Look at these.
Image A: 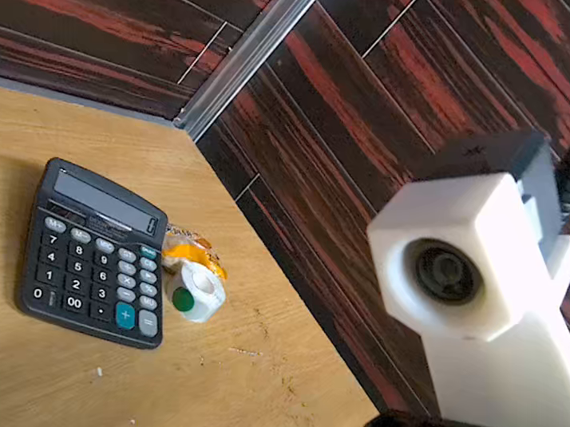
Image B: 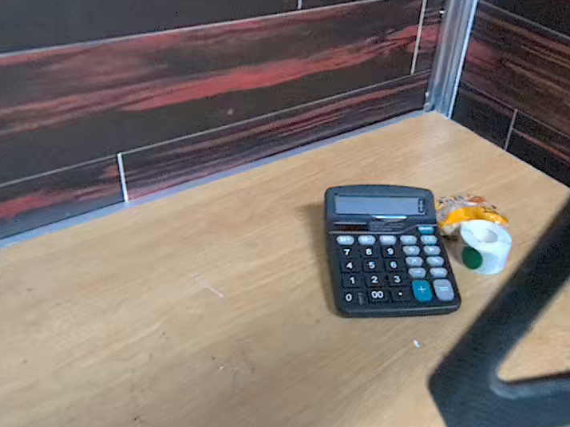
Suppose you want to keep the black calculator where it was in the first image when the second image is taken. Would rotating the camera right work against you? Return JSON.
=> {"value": "no"}
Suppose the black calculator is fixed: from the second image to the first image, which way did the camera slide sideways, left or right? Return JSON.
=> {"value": "right"}
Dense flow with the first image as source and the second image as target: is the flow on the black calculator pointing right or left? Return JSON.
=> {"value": "right"}
